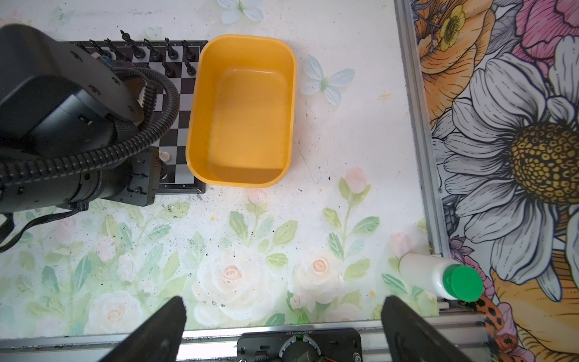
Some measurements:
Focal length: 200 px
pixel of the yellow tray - 200,93
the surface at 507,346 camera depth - 0.310 metres
